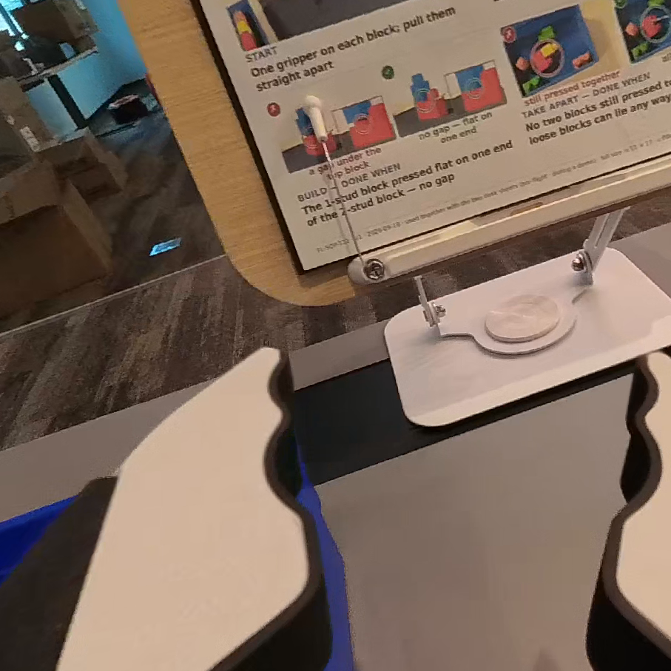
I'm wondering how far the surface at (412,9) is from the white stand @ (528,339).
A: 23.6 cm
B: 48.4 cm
A
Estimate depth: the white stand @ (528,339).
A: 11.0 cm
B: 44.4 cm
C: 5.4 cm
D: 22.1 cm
B
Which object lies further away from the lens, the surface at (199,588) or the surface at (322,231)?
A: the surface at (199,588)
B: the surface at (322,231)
B
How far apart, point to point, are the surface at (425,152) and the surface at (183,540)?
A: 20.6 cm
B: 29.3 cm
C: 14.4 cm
B
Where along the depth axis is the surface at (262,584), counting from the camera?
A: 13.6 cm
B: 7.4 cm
B
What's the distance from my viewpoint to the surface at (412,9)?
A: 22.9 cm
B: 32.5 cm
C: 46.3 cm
B
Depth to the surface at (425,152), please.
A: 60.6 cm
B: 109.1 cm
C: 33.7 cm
C
